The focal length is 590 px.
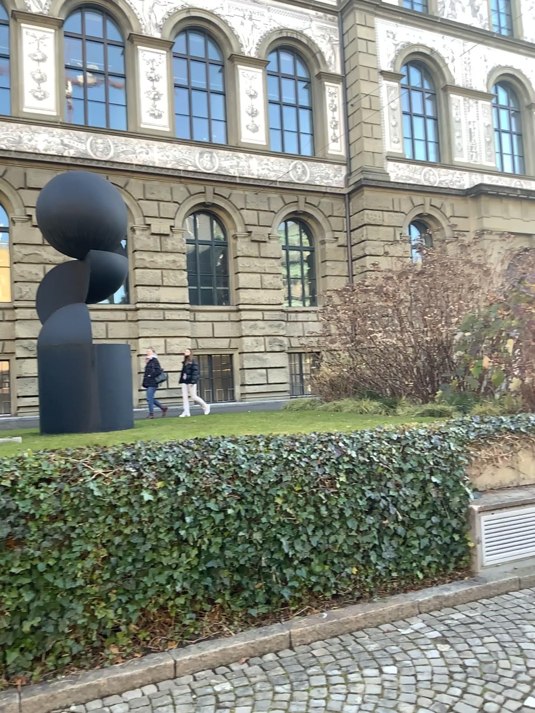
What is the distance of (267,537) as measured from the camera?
3.95 metres

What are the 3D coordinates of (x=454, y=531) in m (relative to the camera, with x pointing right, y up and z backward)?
(1.47, -1.43, -4.62)

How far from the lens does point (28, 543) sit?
3.33 metres

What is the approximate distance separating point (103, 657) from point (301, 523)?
4.85 feet

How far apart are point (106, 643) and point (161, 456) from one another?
44.3 inches

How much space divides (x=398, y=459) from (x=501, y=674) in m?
1.67

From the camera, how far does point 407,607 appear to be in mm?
4043

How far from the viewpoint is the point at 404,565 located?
4383 mm

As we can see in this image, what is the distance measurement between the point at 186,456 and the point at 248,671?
1.33m

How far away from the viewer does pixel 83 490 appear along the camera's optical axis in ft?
11.5

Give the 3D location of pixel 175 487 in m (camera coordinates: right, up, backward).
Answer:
(-0.58, -0.88, -3.77)

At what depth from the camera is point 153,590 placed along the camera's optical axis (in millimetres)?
3590

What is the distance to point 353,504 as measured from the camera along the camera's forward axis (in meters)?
4.30

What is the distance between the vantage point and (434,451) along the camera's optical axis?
469 cm

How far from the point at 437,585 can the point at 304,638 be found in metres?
1.27

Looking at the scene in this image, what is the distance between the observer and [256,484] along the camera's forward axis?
403 cm

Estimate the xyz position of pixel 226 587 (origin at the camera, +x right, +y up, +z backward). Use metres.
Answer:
(-0.26, -1.53, -3.80)
